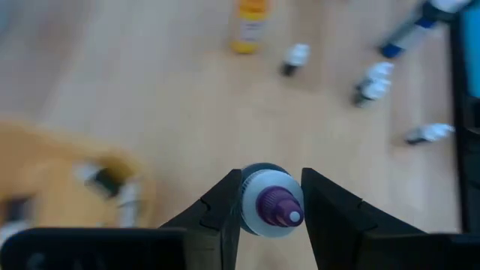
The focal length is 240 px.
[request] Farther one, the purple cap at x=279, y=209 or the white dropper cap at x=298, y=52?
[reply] The white dropper cap.
